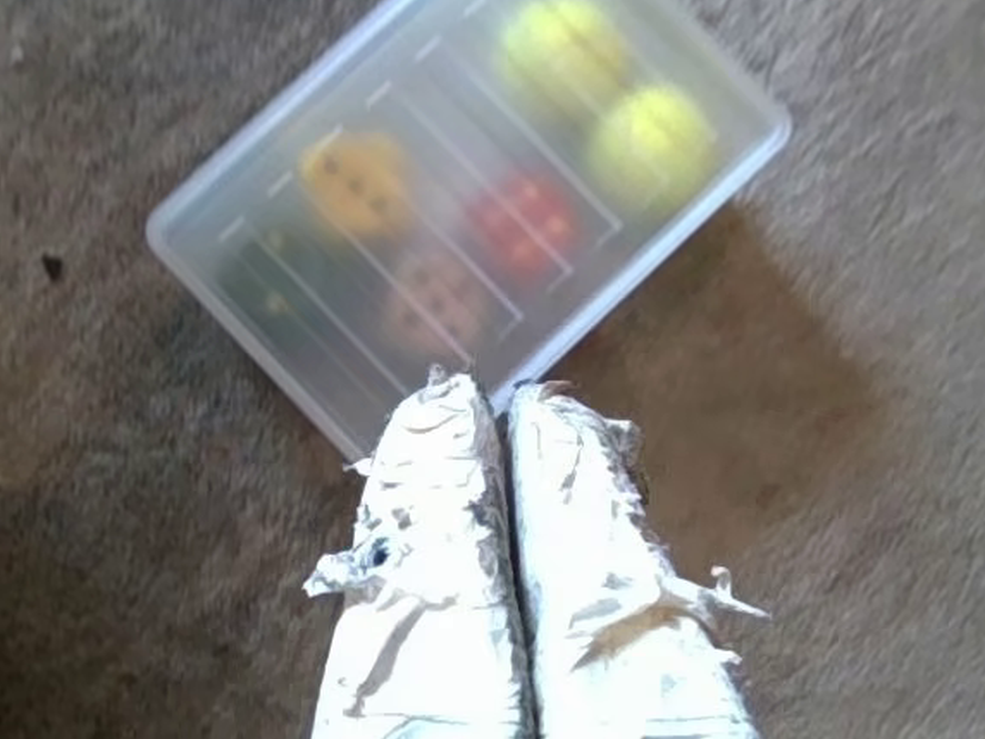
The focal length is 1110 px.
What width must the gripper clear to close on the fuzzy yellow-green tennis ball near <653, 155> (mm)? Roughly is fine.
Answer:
62 millimeters
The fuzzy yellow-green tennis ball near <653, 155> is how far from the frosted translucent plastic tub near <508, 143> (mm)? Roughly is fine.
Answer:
71 millimeters
